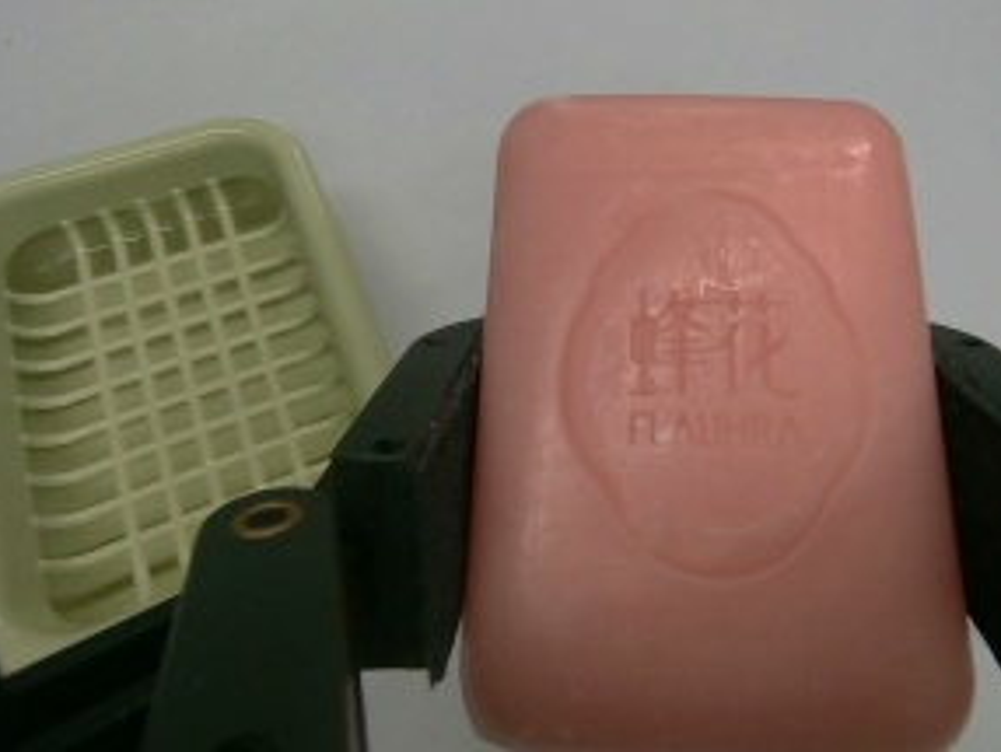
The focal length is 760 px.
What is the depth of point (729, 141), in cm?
8.7
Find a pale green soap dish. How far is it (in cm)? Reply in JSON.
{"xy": [162, 355], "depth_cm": 18.1}
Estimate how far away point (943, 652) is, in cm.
7.4
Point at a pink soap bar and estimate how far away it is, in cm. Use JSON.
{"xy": [719, 589], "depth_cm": 7.4}
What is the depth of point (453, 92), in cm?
24.7
